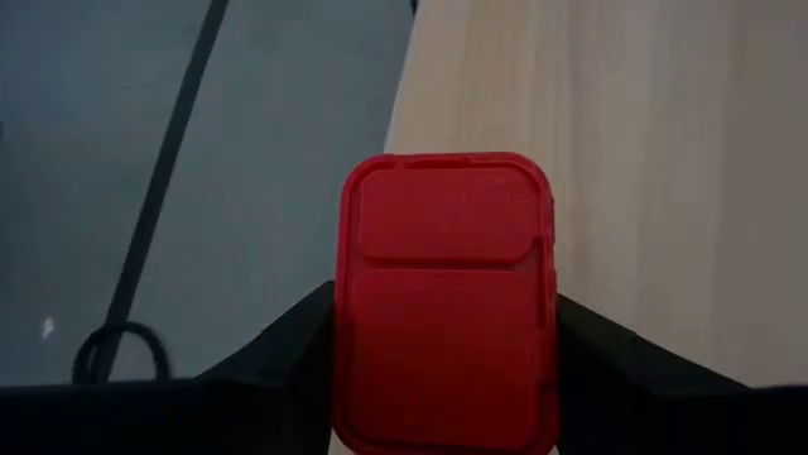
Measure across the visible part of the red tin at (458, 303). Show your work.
Real size ~ 4.5 cm
Edges: (335, 303), (556, 303)
Size in pixels = 556 - 335 = 221 px
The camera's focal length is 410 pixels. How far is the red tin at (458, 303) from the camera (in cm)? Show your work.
Depth = focal length * real size / size in pixels = 410 * 4.5 / 221 = 8.3 cm
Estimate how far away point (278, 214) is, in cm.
113.9
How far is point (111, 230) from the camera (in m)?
1.205
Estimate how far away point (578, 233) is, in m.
0.168
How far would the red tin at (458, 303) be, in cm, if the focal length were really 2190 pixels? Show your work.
Depth = focal length * real size / size in pixels = 2190 * 4.5 / 221 = 44.6 cm
